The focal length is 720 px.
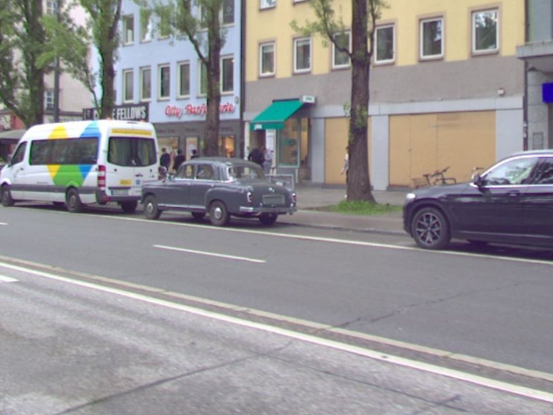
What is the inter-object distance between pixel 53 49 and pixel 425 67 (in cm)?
1455

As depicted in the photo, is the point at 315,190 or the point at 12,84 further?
the point at 12,84

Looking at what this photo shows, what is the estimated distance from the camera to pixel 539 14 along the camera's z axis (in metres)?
21.9

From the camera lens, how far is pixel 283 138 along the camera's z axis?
31789mm

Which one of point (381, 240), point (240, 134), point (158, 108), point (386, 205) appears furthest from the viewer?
point (158, 108)

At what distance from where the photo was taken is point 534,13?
2203 centimetres

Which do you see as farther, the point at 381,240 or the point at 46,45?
the point at 46,45

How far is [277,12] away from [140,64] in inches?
425

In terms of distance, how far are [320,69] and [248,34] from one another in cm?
489

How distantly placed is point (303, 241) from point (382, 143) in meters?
14.0

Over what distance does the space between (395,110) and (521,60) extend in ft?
17.3

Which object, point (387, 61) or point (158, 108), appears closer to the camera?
point (387, 61)

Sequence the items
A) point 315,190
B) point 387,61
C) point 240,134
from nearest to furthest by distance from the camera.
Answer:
point 387,61, point 315,190, point 240,134

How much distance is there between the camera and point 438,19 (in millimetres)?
25061

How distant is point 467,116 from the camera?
2415cm

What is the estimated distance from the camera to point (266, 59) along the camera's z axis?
32.5 meters

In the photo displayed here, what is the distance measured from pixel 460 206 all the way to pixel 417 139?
1460 cm

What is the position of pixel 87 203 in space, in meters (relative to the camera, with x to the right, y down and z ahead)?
(-5.15, -0.13, 20.45)

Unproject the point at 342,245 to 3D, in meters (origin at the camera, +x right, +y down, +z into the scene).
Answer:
(1.22, 0.65, 13.01)

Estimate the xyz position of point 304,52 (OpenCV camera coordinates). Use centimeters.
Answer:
(124, -656, 3099)

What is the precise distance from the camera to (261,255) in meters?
11.5

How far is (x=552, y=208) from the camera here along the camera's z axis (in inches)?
412

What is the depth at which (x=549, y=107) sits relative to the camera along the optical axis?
21942 mm
